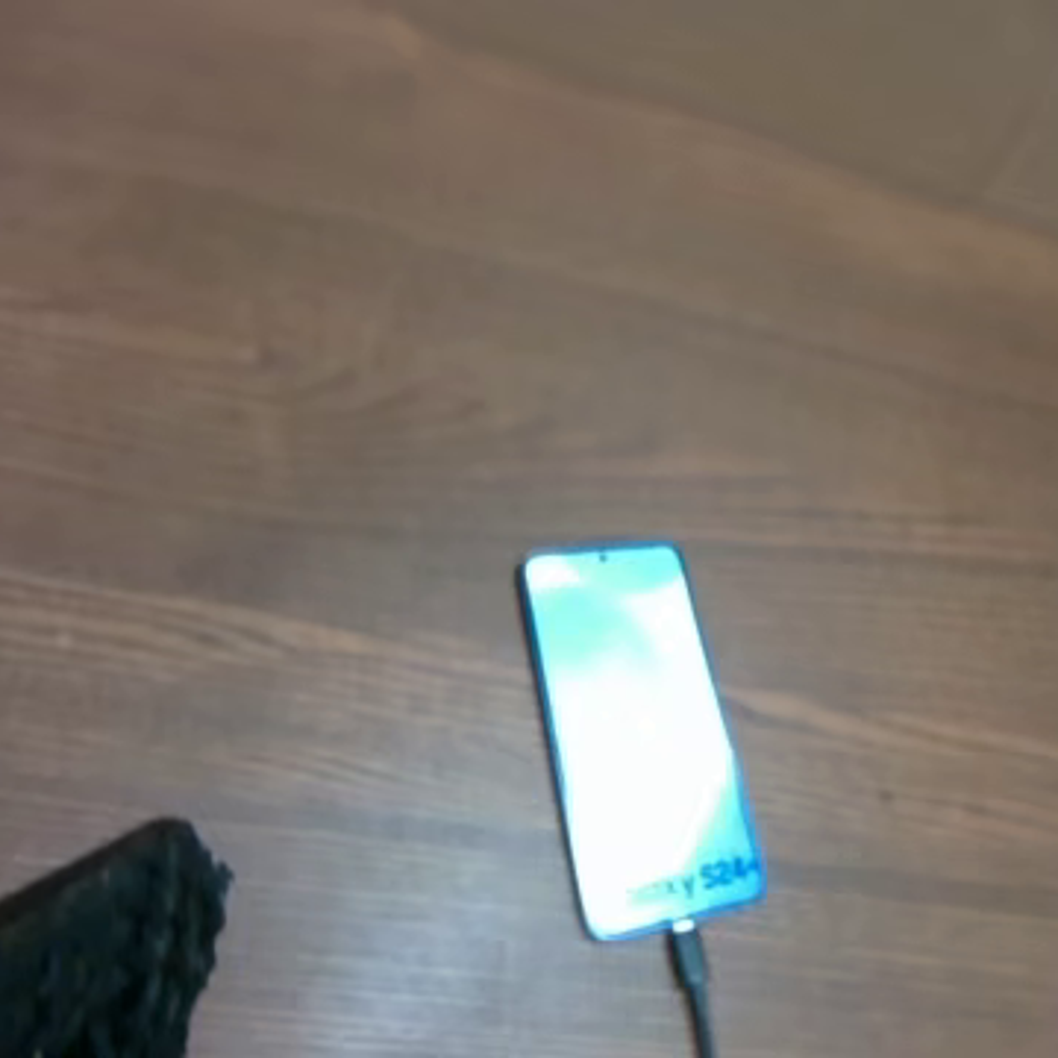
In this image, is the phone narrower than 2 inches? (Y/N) N
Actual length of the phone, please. 6.2 inches
